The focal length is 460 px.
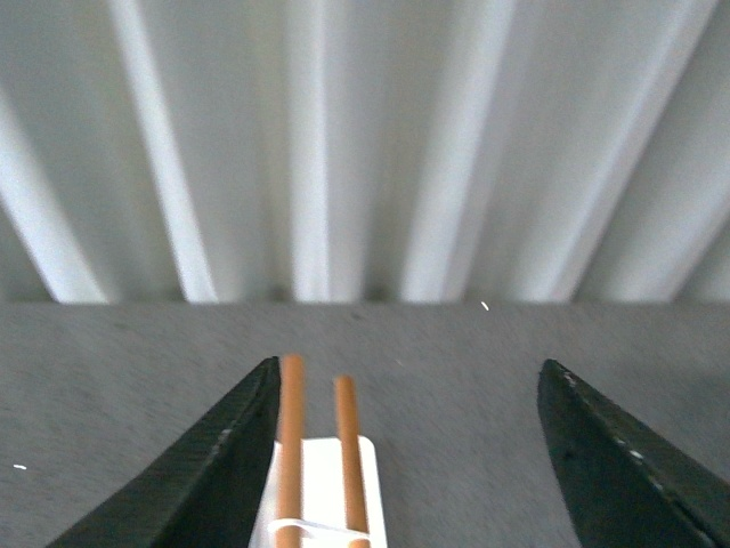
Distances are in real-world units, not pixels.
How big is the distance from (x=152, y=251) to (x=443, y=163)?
362 mm

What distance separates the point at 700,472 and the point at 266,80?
43.8cm

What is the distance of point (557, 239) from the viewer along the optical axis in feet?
1.816

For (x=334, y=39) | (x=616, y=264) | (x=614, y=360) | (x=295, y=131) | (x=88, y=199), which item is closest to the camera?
(x=334, y=39)

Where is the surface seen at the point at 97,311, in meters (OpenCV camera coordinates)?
(-0.334, 0.038, 0.565)

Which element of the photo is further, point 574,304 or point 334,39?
point 574,304

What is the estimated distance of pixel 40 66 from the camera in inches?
15.99

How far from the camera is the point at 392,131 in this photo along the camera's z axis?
459mm

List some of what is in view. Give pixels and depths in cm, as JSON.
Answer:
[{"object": "desktop", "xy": [456, 435], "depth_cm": 45.6}]

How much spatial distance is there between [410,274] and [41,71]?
1.410ft

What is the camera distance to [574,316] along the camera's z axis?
0.609m

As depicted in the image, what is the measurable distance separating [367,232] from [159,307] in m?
0.285

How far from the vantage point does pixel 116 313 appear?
56.6 cm

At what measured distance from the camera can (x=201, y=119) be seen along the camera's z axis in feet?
1.397

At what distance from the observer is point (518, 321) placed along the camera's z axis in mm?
597

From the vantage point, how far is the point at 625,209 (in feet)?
1.858

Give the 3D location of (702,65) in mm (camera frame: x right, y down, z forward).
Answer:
(335, -214, 449)

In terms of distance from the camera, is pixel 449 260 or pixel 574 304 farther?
pixel 574 304
